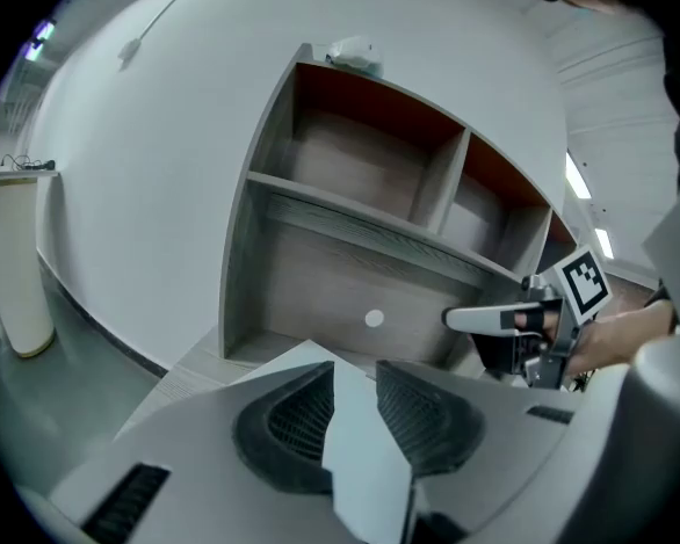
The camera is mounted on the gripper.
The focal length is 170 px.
> Along the viewing direction, how far away is the spot at column 438, row 334?
46.4 cm
> please estimate depth for the spot at column 311, row 427
7.8 cm
> Is the spot at column 370, row 169 in front of the spot at column 402, row 320, as seen from the camera?
yes
> Where along the depth axis is the spot at column 410, row 269, counting from the camera?
40.7 cm
